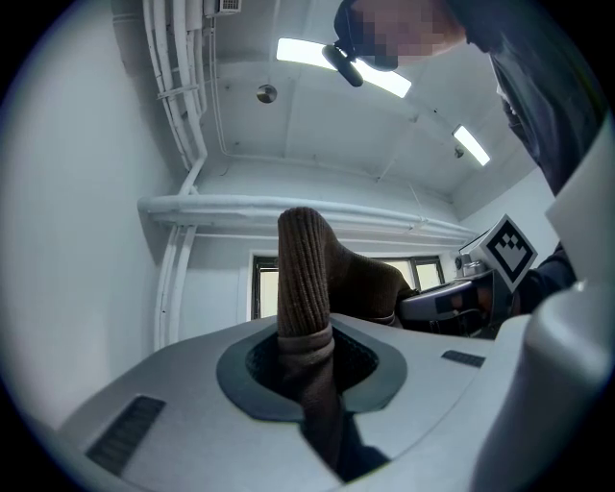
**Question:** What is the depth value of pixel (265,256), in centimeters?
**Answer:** 178.5 centimeters.

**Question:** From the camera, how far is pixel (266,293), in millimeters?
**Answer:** 1850 millimeters.

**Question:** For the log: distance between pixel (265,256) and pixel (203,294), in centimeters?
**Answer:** 84.0 centimeters.

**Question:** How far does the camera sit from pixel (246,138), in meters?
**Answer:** 1.717 meters.

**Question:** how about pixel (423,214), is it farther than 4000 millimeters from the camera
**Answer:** No.

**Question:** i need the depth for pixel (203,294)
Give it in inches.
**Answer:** 49.7 inches.

